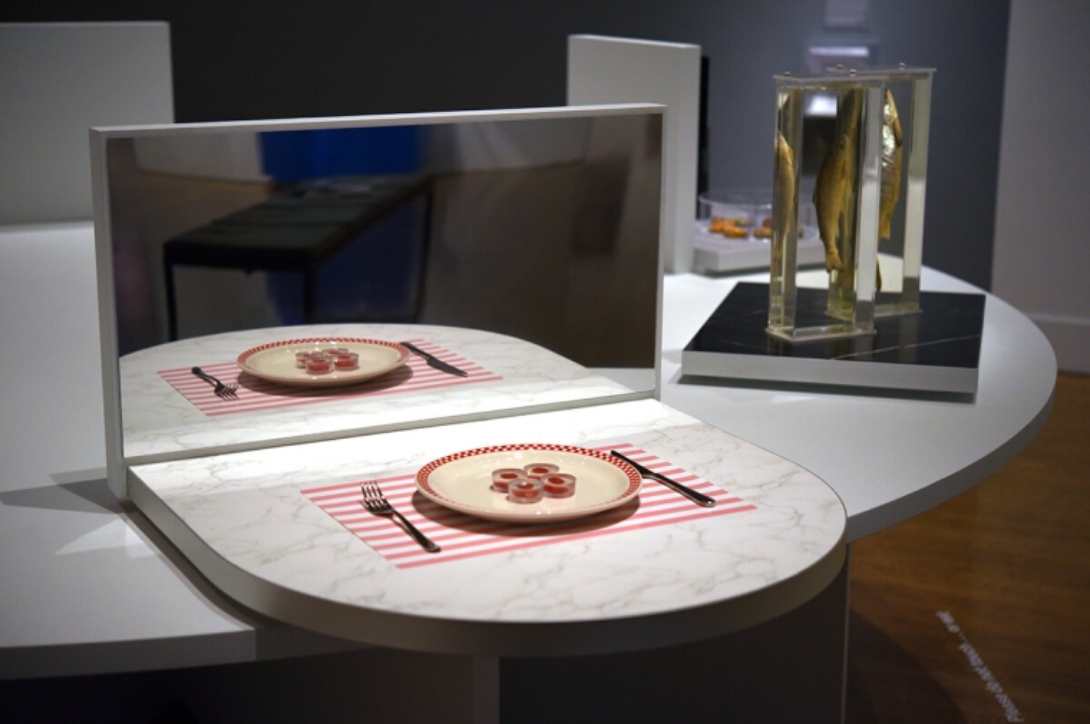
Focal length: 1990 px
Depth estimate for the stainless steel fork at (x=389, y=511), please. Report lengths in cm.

227.8 cm, roughly.

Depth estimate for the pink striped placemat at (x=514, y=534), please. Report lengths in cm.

221.4 cm, roughly.

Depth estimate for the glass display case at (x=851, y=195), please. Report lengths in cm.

302.6 cm, roughly.

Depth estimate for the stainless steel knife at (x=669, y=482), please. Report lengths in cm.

237.3 cm, roughly.

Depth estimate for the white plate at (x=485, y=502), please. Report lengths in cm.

226.8 cm, roughly.

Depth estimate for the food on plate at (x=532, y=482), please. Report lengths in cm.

227.4 cm, roughly.

